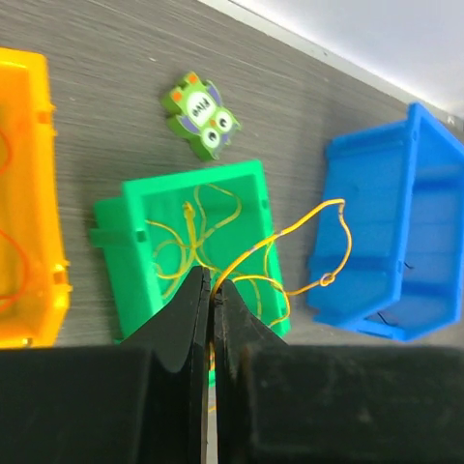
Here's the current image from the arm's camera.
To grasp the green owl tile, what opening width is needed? 2.7 inches.
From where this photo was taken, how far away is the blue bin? 16.6 inches.
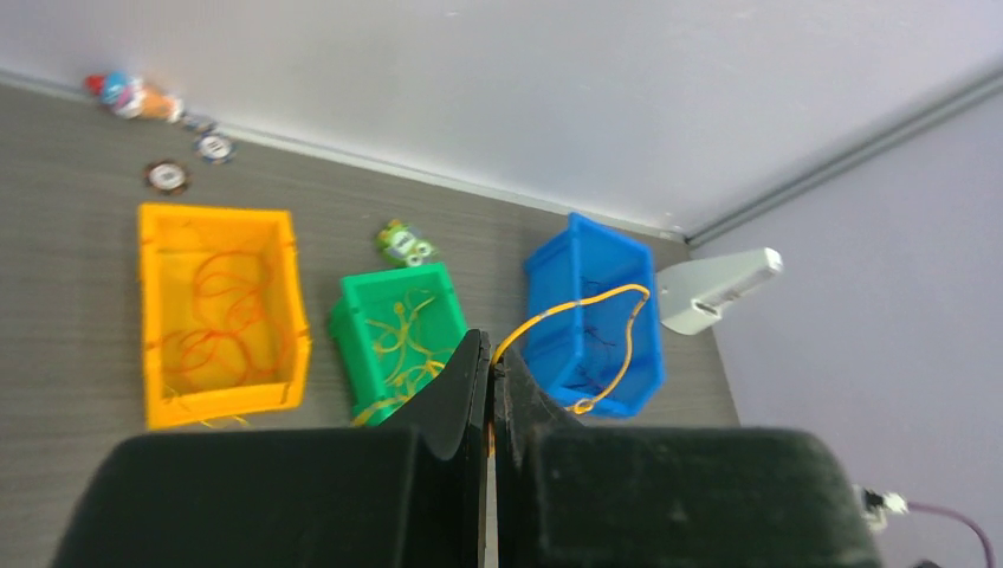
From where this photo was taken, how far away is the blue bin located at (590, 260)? 29.9 inches.
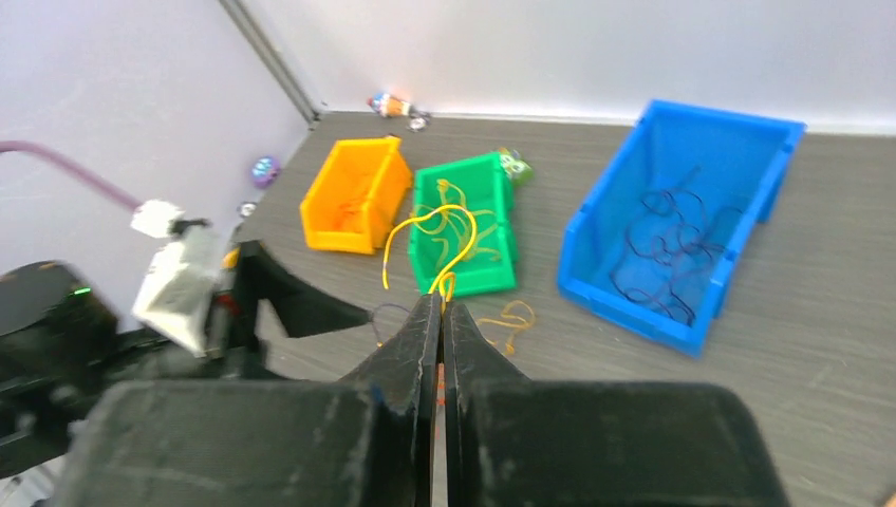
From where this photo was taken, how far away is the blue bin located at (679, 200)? 22.1 inches.
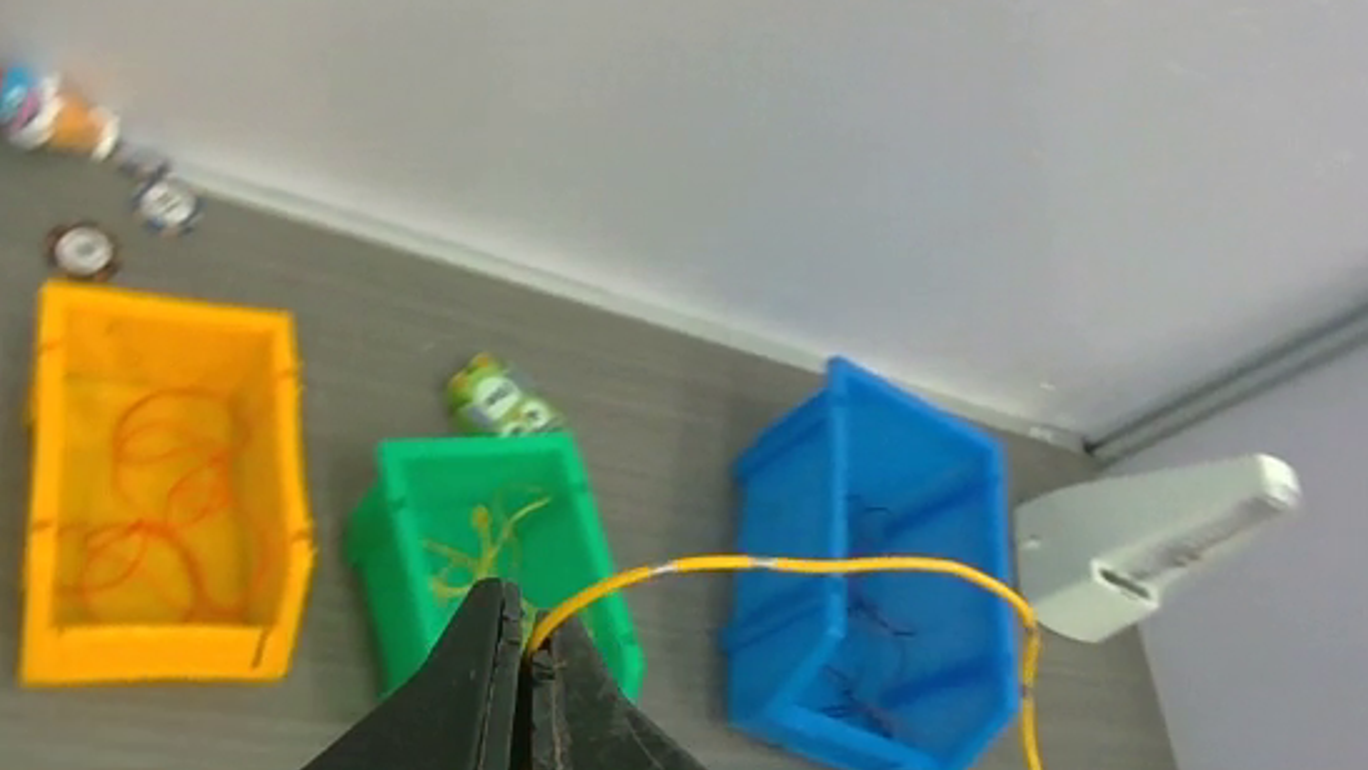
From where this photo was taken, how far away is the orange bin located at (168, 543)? 21.9 inches.
